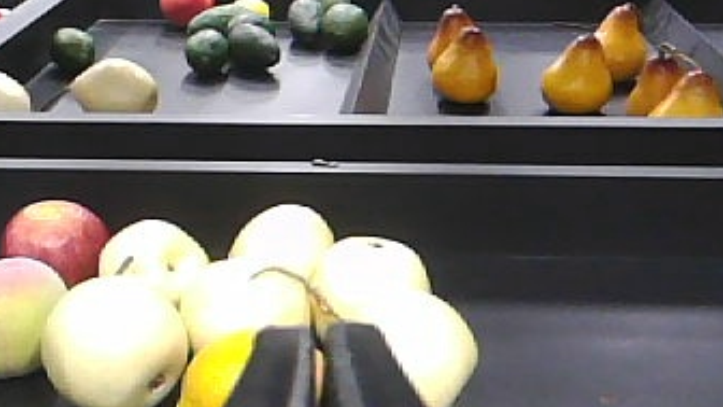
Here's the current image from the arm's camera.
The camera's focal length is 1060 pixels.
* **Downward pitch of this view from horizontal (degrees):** 23 deg
